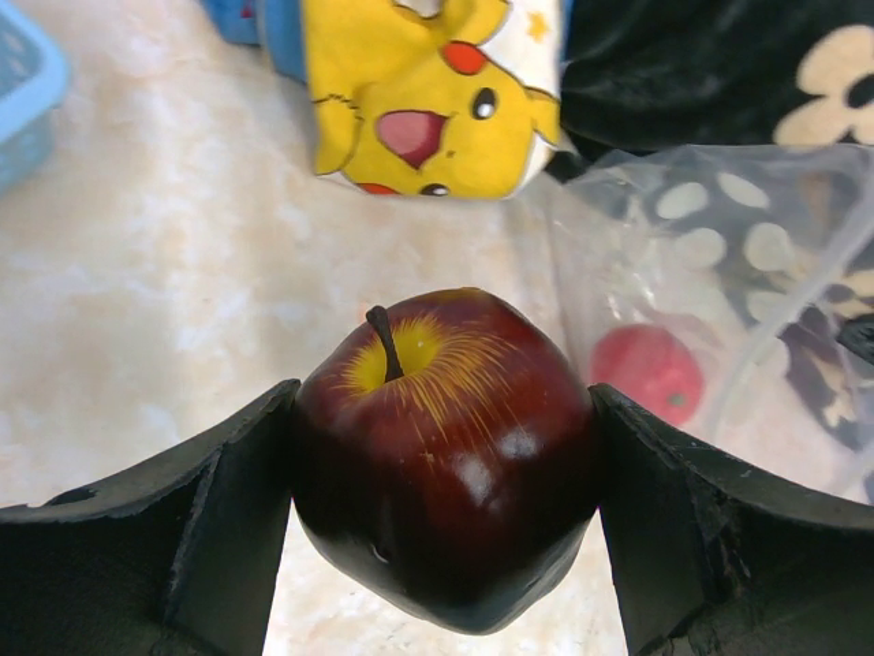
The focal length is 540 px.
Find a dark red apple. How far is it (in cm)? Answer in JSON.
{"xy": [451, 451], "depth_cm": 9.7}
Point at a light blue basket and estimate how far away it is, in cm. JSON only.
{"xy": [34, 69], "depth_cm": 19.9}
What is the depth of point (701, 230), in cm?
30.3
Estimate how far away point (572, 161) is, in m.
0.441
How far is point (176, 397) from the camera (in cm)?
27.3
